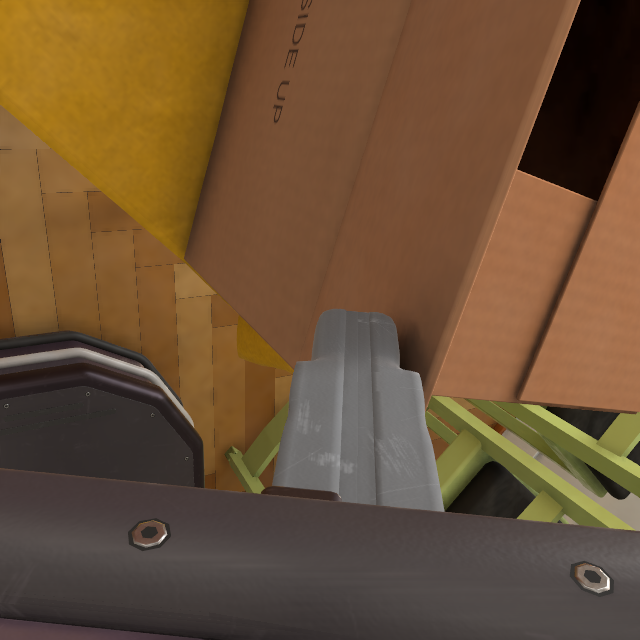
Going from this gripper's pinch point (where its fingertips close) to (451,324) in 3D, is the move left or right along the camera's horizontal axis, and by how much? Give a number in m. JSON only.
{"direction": "right", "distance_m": 0.021}

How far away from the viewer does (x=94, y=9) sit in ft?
1.248

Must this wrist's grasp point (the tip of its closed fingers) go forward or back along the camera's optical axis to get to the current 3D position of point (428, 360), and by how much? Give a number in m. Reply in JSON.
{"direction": "back", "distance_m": 0.022}

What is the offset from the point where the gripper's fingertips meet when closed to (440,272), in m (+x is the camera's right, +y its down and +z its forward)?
(0.020, -0.018, -0.016)

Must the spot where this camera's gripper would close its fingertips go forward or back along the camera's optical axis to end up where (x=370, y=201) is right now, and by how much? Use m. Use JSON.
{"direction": "forward", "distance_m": 0.063}

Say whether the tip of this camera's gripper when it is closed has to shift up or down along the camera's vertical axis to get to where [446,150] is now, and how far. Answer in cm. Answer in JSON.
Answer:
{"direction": "up", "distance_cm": 5.2}

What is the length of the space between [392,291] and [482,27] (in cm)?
7.5

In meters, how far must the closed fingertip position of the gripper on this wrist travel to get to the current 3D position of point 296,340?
0.137

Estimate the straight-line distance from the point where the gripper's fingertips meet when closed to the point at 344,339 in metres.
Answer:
0.021

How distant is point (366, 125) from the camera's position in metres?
0.271

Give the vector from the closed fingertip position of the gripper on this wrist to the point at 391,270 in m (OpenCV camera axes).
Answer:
(0.013, -0.021, 0.020)

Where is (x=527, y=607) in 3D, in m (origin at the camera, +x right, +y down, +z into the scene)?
(0.022, 0.031, 0.064)

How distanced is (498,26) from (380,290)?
0.259 ft

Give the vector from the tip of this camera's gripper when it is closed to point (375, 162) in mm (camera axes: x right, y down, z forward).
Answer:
(12, -67, 70)

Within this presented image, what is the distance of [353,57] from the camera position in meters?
0.289

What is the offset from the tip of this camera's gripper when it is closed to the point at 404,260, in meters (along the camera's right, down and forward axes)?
(0.015, -0.024, 0.011)

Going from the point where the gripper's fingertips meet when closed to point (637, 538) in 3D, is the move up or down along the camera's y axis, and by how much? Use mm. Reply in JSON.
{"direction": "down", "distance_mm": 21}

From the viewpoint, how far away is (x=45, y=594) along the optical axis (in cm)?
6.1

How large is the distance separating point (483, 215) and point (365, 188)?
11.1 cm

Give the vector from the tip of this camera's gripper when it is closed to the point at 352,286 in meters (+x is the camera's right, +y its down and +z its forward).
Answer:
(0.003, -0.019, 0.058)
